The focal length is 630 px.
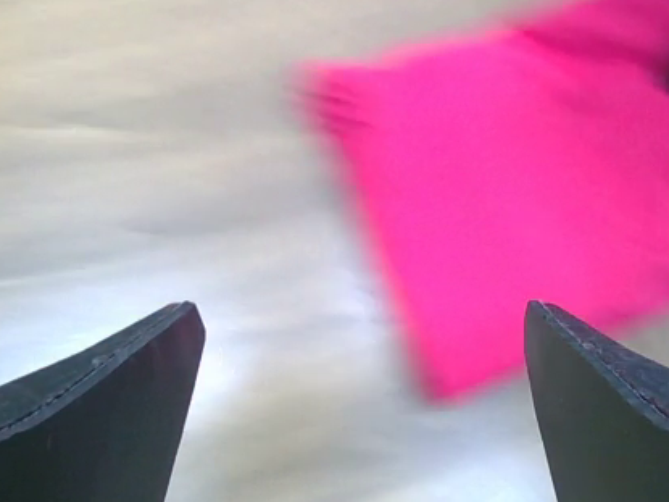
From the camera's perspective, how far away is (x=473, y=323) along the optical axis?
13.85 inches

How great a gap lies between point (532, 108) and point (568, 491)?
0.31 m

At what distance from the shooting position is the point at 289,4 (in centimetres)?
40.2

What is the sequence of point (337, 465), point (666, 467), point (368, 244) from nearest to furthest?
point (666, 467), point (337, 465), point (368, 244)

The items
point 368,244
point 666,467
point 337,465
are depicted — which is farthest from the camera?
point 368,244

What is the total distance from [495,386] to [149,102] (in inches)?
10.38

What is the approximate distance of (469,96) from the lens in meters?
0.38

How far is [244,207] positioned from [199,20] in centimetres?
12.2

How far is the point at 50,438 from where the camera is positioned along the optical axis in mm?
90

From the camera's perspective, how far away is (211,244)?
36.6 cm

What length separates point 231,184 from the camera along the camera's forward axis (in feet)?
1.23

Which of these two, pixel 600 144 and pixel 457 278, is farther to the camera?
pixel 600 144

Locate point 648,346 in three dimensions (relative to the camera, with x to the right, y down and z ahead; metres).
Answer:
(0.199, 0.060, 0.383)

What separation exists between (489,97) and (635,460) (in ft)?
1.08

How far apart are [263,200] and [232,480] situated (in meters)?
0.15

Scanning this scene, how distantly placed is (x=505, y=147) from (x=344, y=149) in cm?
9.9

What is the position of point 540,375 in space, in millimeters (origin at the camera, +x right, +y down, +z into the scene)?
(46, 28, 138)

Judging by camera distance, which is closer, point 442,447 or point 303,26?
point 442,447

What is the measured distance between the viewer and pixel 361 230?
1.238 feet

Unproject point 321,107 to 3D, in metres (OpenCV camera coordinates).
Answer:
(-0.007, -0.088, 0.390)

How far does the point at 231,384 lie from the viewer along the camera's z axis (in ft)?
1.15

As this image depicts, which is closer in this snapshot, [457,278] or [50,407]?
[50,407]

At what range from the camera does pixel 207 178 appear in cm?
37.3
